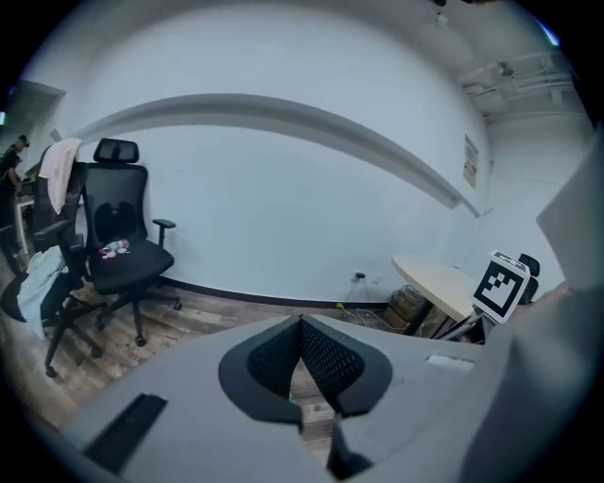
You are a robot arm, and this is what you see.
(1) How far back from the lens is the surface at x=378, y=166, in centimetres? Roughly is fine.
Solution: 96 centimeters
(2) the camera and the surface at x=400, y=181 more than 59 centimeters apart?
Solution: yes
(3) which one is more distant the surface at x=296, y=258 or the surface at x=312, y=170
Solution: the surface at x=296, y=258
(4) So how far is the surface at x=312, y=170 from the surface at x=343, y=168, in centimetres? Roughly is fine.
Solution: 22 centimeters
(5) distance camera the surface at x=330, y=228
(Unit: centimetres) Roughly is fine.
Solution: 106 centimeters
